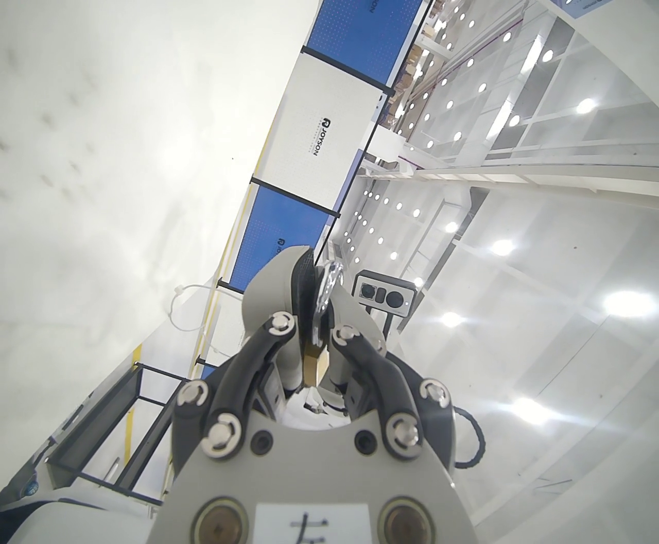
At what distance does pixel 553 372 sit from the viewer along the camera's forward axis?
5.10m

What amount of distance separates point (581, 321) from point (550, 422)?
2.26 m

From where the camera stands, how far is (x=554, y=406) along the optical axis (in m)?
4.89

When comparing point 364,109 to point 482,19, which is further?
point 482,19

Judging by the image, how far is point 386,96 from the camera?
2.54m

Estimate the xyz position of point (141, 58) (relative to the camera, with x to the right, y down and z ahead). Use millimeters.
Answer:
(-110, -131, 138)

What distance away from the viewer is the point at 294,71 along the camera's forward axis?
8.155 ft

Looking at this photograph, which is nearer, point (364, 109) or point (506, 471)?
point (364, 109)

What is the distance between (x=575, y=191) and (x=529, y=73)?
491.7cm

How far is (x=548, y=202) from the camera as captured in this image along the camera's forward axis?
20.240 feet

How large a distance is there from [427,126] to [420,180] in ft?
7.95

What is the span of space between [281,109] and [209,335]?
337.3cm

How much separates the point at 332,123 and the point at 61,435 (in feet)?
10.81

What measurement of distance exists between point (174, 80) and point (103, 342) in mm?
254

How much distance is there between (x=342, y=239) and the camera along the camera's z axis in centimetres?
1260.4

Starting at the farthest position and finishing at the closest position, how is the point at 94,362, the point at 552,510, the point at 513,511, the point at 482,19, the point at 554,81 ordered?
the point at 482,19 → the point at 554,81 → the point at 513,511 → the point at 552,510 → the point at 94,362

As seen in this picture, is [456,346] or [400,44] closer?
[400,44]

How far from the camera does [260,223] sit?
3.10m

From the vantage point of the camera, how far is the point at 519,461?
5.16 metres

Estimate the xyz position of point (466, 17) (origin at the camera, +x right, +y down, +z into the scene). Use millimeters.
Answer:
(5871, -10174, 8875)

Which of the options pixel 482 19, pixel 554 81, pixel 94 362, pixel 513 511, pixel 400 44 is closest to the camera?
pixel 94 362

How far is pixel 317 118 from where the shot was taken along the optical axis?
2631 millimetres

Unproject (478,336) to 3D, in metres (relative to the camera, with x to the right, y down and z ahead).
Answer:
(4.544, 1.854, 6.916)
